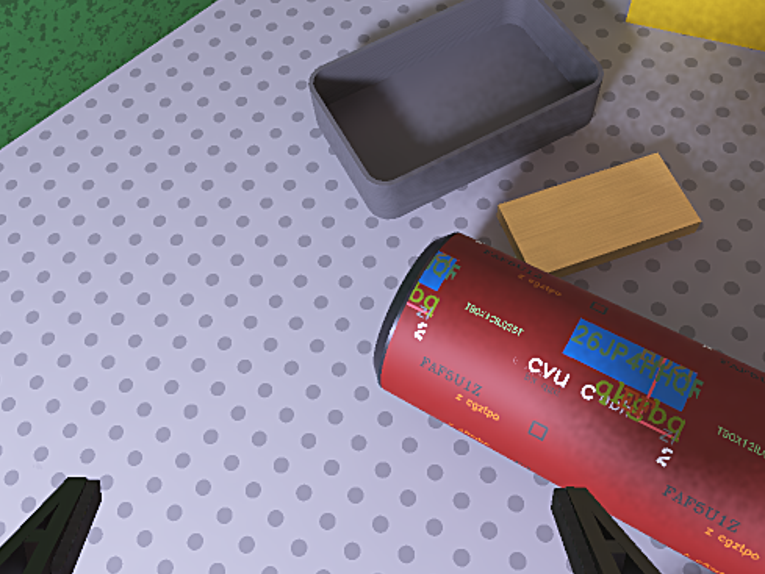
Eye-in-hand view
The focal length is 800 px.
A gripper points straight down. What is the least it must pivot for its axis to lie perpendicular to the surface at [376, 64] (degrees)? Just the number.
90
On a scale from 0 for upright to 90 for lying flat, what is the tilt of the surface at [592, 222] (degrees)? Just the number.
90
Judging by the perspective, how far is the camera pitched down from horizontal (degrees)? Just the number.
65
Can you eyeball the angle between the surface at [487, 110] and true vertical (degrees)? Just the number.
90
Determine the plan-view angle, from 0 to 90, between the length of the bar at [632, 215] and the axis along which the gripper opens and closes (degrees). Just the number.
18
